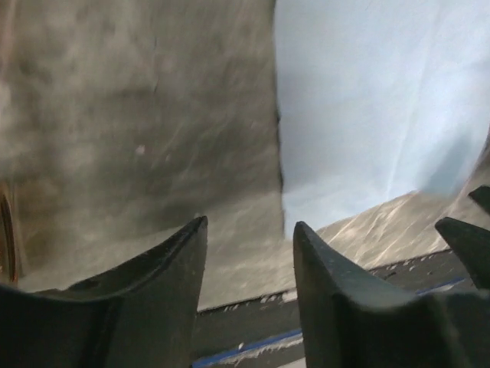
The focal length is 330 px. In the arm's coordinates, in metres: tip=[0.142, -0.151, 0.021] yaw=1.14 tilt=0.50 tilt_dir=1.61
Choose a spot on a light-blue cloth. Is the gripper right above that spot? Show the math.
Light-blue cloth: pixel (393, 65)
Where the gripper would land: (236, 203)
Gap right in the picture: about 0.075 m
Gap up in the picture: about 0.057 m
Picture right, in the arm's axes = (cos(yaw), sin(yaw)) = (cos(1.14), sin(1.14)) = (0.418, 0.909)
Picture up, in the arm's axes = (-sin(yaw), cos(yaw)) = (-0.909, 0.418)
Move = gap right * picture right + gap up * picture up = 0.075 * (0.418, 0.909) + 0.057 * (-0.909, 0.418) = (-0.020, 0.092) m
Goal = tip + move = (0.142, -0.151) + (-0.020, 0.092) = (0.122, -0.059) m
Distance to move = sqrt((-0.020)^2 + 0.092^2) = 0.094 m
Lined up (within 0.02 m)? 0.094 >= 0.02, so no
